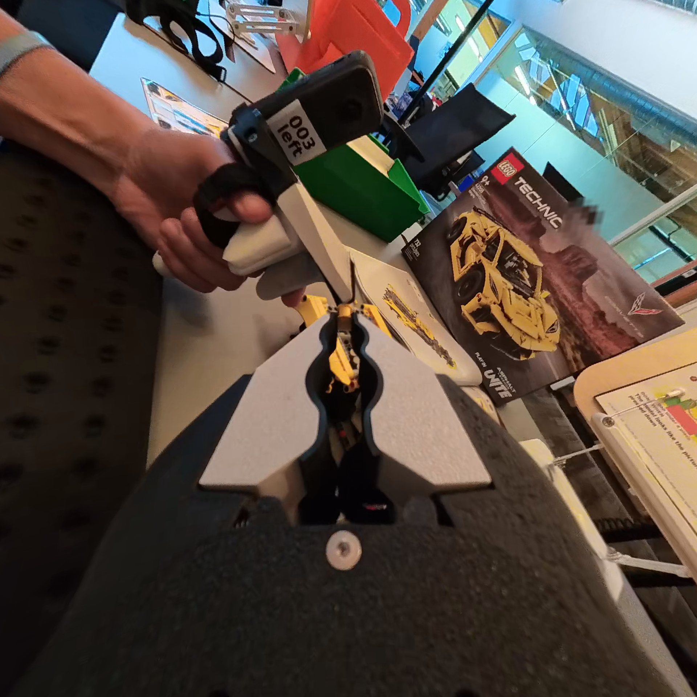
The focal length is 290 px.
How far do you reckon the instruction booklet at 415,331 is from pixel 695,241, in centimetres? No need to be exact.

about 486 cm

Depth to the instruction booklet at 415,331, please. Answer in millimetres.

about 448 mm

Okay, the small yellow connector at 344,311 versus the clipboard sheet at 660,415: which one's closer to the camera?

the small yellow connector

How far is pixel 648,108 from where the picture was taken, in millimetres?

about 3251 mm

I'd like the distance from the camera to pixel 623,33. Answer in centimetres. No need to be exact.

about 334 cm

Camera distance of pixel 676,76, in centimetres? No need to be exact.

about 296 cm

